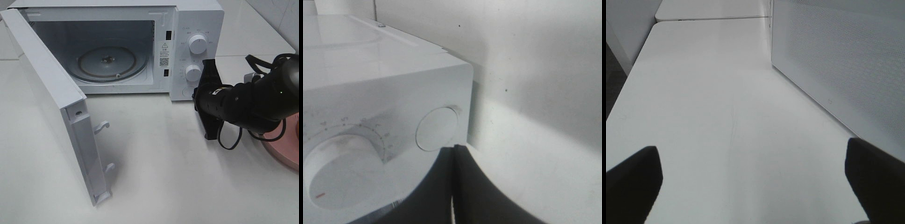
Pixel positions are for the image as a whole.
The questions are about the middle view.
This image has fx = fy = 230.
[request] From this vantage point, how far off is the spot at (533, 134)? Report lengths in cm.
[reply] roughly 15 cm
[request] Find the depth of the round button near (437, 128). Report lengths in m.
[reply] roughly 0.16 m
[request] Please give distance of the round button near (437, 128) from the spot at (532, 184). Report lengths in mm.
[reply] roughly 78 mm
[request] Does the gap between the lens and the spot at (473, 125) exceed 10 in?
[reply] no
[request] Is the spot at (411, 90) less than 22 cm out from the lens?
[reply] yes
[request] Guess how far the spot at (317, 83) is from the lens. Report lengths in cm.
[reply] roughly 11 cm
